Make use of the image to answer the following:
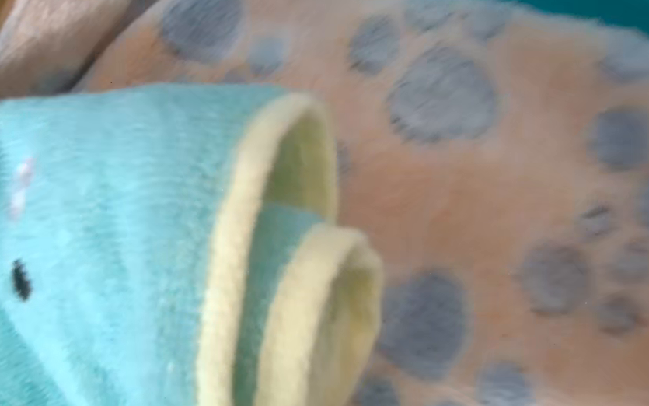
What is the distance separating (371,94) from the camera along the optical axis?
0.14 metres

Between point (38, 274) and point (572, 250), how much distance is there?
114mm

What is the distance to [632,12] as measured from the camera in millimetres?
155

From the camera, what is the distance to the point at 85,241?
86mm

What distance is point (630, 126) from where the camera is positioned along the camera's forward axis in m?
0.13

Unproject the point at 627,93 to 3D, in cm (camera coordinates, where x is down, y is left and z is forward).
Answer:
(-2.2, -6.3, 13.0)

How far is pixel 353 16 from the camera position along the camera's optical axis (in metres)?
0.14

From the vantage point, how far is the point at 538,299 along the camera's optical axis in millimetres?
128

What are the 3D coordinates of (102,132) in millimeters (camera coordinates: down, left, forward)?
(-12, 41, 89)

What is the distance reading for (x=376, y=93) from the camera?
0.14 m

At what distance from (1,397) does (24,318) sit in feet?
0.09

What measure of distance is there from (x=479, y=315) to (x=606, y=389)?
0.03 m

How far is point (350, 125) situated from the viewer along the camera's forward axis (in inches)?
5.29

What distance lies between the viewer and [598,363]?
126 mm

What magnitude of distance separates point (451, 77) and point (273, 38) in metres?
0.04

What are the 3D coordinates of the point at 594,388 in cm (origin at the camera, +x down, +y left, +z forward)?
(3.8, -5.6, 12.5)

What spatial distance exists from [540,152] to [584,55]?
0.85 inches
